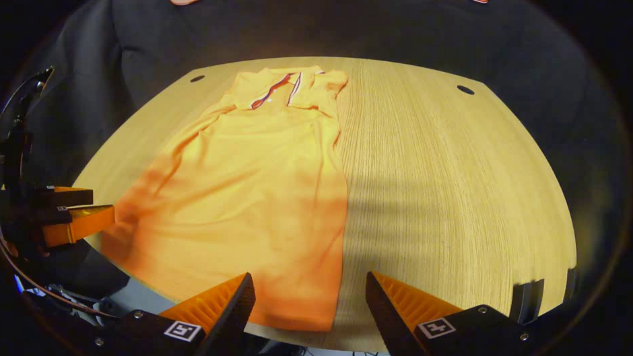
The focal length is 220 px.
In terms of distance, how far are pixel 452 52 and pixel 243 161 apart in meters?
0.695

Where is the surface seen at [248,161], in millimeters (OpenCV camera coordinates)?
(-86, -25, 265)

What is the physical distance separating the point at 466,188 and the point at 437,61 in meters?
0.562

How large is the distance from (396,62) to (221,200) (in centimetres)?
67.8

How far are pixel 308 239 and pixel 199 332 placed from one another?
5.58 inches

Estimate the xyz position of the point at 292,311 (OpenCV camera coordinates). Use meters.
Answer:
(-0.018, 0.124, 0.146)

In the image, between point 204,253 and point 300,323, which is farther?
point 204,253

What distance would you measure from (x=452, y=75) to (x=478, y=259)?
2.145ft

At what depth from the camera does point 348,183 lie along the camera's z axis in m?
0.237

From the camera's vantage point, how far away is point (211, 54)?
0.572 metres

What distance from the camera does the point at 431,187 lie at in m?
0.226

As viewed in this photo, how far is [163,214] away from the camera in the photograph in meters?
0.212

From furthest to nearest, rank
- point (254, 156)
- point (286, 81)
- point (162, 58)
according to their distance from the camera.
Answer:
point (162, 58) → point (286, 81) → point (254, 156)

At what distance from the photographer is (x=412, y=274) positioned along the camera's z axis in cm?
16.2

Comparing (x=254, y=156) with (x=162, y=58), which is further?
(x=162, y=58)

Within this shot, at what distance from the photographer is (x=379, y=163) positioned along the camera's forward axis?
0.841 ft

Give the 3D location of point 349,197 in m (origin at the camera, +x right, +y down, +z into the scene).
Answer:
(0.035, 0.023, 0.225)

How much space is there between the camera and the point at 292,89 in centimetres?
40.9

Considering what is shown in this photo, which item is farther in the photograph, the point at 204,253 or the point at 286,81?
the point at 286,81

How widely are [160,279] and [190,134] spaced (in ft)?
0.806

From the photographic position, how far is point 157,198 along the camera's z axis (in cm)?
22.6

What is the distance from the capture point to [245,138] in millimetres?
296

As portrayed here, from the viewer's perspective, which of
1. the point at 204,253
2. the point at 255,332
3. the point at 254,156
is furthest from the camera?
the point at 254,156
